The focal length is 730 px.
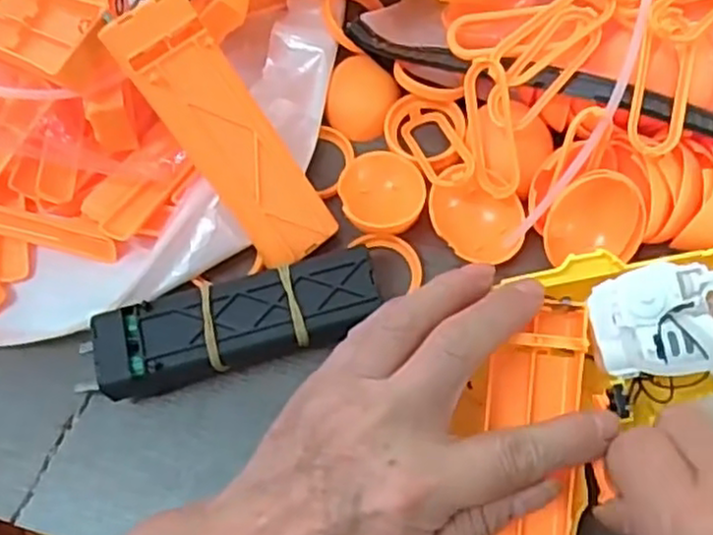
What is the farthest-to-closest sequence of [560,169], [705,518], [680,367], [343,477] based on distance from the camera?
[560,169], [680,367], [343,477], [705,518]

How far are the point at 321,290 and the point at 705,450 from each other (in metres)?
0.145

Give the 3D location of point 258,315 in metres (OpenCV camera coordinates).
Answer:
(-0.037, 0.018, 0.280)

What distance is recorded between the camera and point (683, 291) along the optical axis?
9.98 inches

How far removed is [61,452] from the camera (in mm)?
290

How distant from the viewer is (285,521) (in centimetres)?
22.3

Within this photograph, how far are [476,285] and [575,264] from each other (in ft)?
0.134

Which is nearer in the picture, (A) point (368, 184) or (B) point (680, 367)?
(B) point (680, 367)

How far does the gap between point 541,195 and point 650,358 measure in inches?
3.14

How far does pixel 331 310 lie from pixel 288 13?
153 mm

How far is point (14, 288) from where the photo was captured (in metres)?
0.314

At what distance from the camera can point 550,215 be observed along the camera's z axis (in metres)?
0.286

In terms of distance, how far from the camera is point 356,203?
30.7 cm

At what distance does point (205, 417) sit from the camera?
29.1 cm

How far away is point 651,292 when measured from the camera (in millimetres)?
251

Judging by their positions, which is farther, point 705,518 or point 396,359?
point 396,359

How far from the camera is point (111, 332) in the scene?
28.1cm

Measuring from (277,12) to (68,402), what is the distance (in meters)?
0.196

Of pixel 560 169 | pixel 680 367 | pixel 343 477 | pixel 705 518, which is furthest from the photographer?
pixel 560 169

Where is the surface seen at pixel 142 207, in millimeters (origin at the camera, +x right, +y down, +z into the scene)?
(-89, -25, 310)

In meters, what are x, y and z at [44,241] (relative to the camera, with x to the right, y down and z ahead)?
(-0.134, -0.011, 0.321)

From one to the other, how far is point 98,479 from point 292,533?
103 mm
